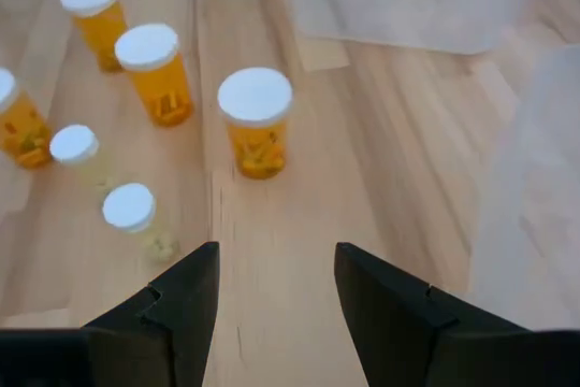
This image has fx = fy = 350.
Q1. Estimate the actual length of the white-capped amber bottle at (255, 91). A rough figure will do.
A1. It's about 8 cm long.

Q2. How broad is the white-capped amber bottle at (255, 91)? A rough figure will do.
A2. Something like 4 cm.

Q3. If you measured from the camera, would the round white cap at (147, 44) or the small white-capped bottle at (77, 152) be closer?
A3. The small white-capped bottle is closer to the camera.

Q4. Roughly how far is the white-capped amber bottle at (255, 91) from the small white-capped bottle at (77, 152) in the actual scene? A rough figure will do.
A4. About 11 cm.

